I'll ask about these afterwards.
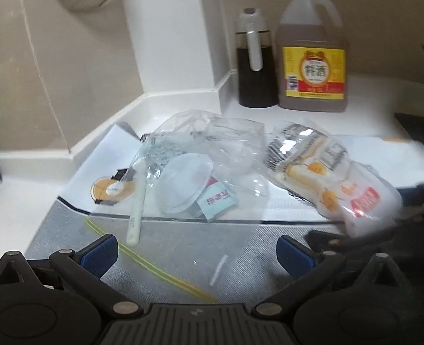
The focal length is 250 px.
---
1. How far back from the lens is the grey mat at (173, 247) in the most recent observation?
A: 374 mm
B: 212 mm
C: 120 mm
B: 212 mm
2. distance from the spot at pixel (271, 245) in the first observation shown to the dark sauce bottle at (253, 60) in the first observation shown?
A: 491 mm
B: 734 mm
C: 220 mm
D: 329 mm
D: 329 mm
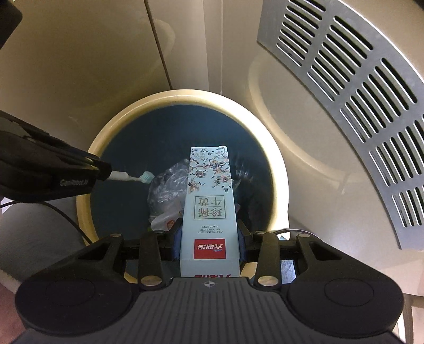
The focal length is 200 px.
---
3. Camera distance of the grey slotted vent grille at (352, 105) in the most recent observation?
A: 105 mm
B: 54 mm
A: 105 mm
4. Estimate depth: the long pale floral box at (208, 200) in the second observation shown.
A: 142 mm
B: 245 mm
A: 142 mm
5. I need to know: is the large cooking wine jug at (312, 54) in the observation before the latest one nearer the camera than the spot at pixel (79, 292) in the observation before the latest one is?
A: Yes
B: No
B: No
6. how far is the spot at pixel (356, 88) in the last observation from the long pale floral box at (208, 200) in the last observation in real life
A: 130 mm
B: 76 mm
A: 130 mm
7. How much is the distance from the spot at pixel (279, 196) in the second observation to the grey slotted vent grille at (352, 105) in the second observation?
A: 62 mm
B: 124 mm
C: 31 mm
B: 124 mm
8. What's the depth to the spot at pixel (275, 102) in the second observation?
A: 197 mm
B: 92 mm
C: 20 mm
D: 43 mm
A: 197 mm
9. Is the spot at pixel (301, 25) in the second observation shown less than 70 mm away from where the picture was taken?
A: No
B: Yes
A: No
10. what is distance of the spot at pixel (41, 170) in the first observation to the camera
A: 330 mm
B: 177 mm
A: 330 mm
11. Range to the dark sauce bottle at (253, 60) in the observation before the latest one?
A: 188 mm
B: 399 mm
B: 399 mm
